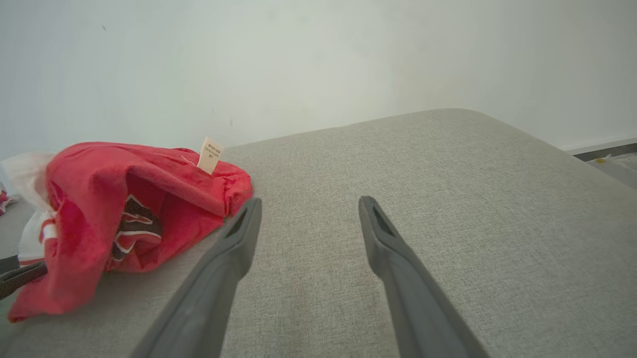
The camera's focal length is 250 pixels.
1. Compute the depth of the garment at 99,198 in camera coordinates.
Looks like 15.3 cm.
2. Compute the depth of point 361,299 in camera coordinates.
Looks like 16.9 cm.
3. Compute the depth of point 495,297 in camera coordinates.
Looks like 15.5 cm.
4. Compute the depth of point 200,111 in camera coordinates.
Looks like 57.2 cm.
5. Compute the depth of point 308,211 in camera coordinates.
Looks like 24.2 cm.
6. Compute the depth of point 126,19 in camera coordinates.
Looks like 46.3 cm.
